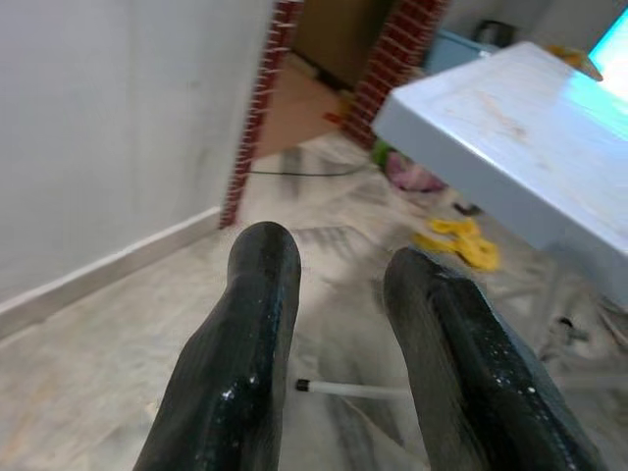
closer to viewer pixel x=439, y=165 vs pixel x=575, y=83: Pixel x=439, y=165.
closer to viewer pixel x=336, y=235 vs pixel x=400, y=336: Pixel x=400, y=336.
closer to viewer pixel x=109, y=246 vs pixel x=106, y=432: Pixel x=106, y=432.
